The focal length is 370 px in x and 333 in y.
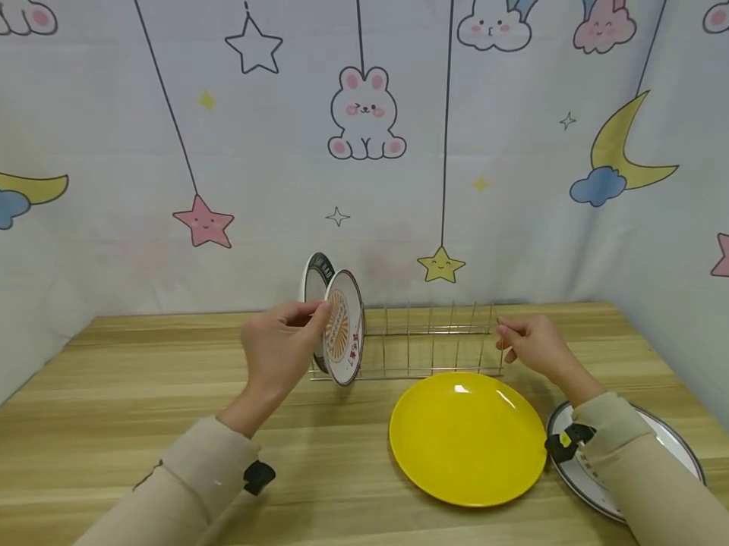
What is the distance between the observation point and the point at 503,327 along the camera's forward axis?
20.40 inches

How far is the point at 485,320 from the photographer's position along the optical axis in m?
0.62

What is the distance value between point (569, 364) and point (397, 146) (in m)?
0.42

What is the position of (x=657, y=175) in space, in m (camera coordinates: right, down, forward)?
(0.485, -0.180, 0.556)

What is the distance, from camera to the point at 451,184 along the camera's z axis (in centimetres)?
59.3

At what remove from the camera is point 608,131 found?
52.7 cm

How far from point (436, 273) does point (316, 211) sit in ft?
0.83

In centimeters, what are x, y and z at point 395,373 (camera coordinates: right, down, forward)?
(4.9, 17.4, 57.8)

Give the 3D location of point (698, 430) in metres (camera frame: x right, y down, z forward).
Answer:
(0.445, 0.235, 0.440)

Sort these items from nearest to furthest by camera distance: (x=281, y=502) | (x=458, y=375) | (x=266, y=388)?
1. (x=266, y=388)
2. (x=281, y=502)
3. (x=458, y=375)

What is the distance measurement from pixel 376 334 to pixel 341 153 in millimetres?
335

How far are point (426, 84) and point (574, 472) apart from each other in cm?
59.2

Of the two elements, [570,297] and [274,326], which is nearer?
[274,326]

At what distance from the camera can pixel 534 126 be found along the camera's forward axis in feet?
1.74

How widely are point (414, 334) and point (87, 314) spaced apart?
610 mm

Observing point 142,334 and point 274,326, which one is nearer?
point 274,326

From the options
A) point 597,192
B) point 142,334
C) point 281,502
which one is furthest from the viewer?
point 142,334

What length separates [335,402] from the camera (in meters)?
0.54

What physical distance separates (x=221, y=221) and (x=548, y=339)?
0.54m

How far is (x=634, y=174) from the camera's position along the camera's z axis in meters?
0.57

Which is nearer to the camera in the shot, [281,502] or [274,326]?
[274,326]

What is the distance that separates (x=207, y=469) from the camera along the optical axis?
330 mm

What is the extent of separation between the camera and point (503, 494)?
0.39 metres
